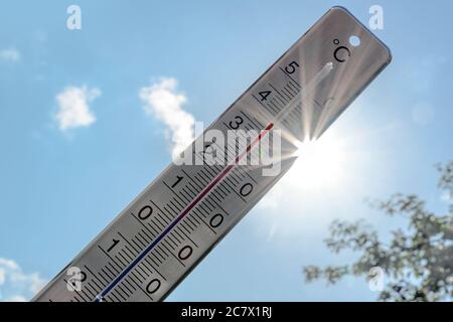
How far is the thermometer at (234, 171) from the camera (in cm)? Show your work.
Endpoints: (92, 301), (367, 27)
Real span ≈ 19.4 cm
Span in pixels = √((367 - 92)² + (301 - 27)²) = 388 px
Focal length ≈ 820 px
Depth = focal length × real span / span in pixels = 820 × 19.4 / 388 = 41.0 cm
